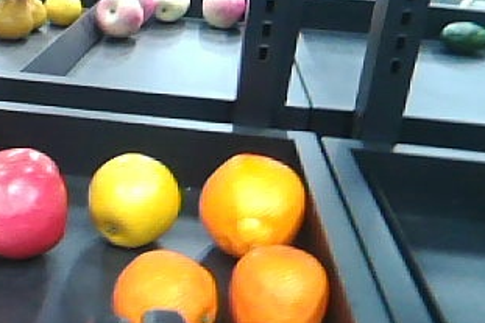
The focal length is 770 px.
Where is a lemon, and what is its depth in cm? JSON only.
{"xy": [133, 197], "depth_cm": 67.0}
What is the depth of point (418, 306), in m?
0.529
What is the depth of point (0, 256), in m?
0.679
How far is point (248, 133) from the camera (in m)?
0.820
